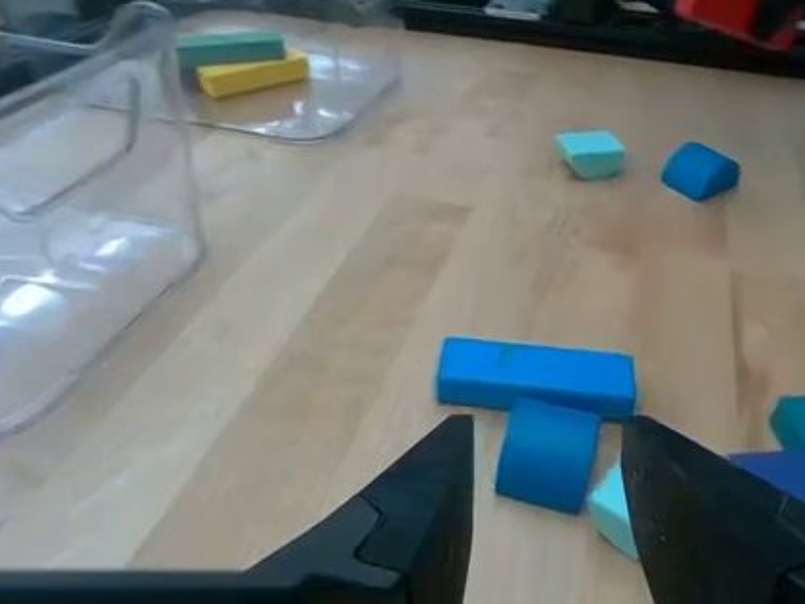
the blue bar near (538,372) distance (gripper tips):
5.0 inches
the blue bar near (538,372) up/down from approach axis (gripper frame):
down by 1.4 inches
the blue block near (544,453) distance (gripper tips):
3.9 inches
